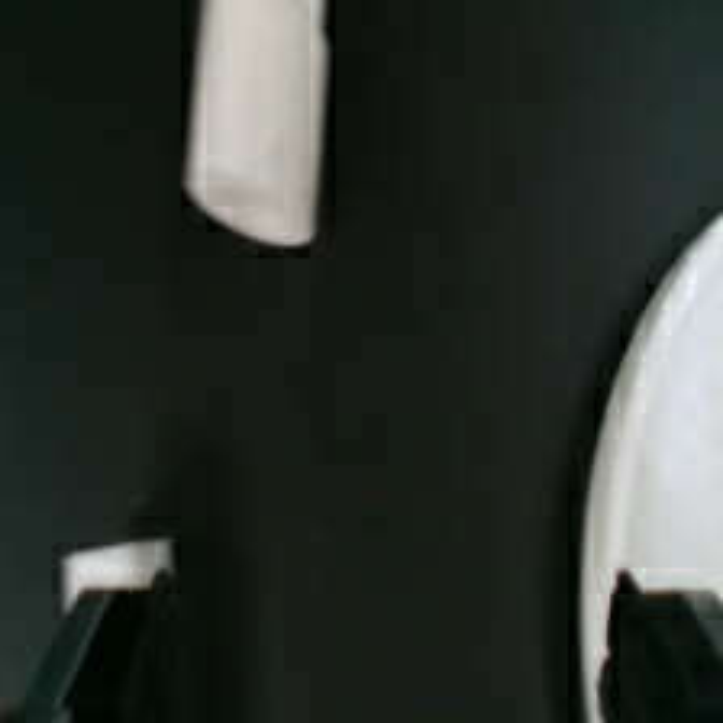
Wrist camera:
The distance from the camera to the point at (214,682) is 6.4 inches.
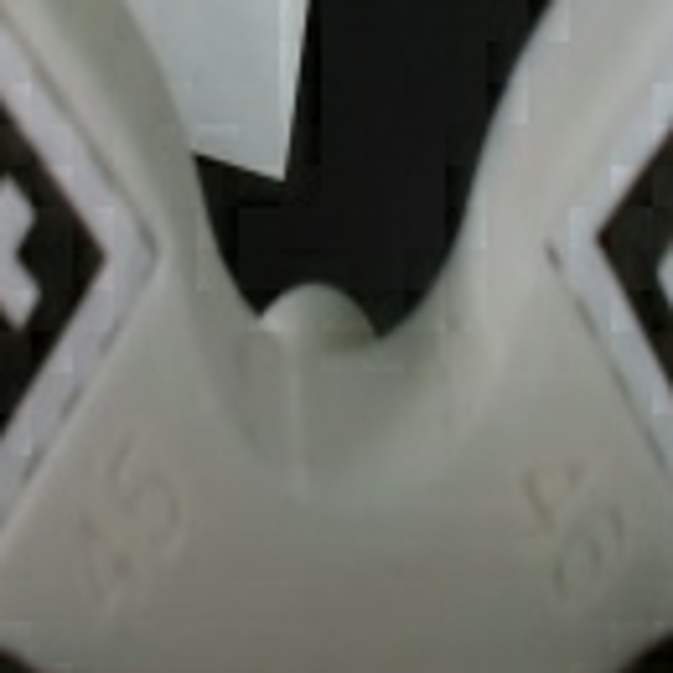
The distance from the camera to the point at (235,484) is 2.7 inches.
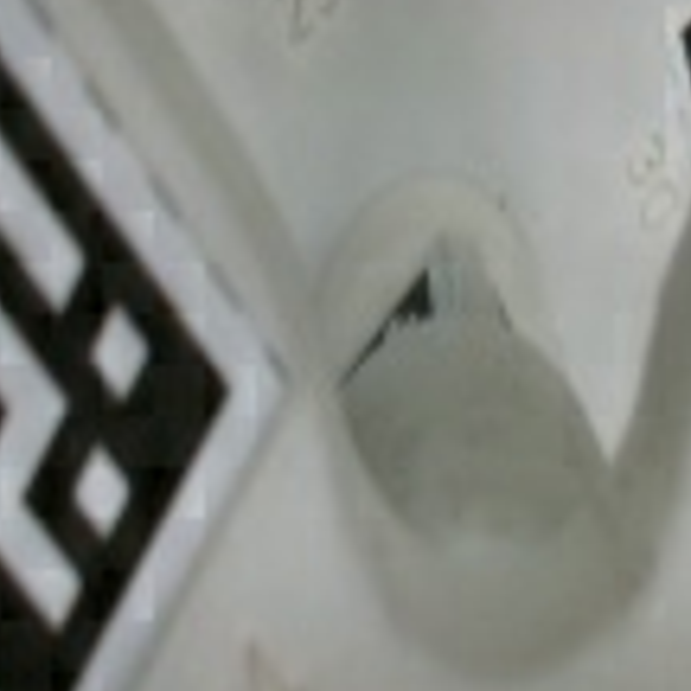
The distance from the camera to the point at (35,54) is 2.1 inches.
